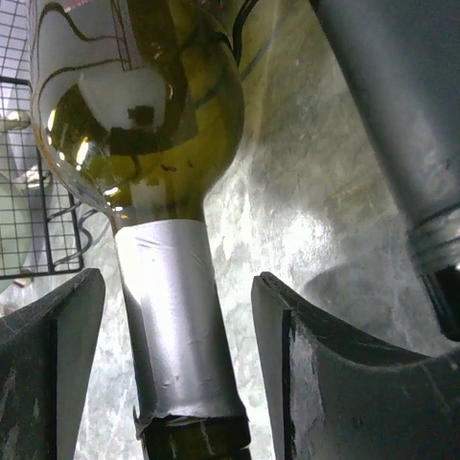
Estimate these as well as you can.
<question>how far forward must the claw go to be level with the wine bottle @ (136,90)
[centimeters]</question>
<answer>2.6</answer>
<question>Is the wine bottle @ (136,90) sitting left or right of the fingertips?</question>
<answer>left</answer>
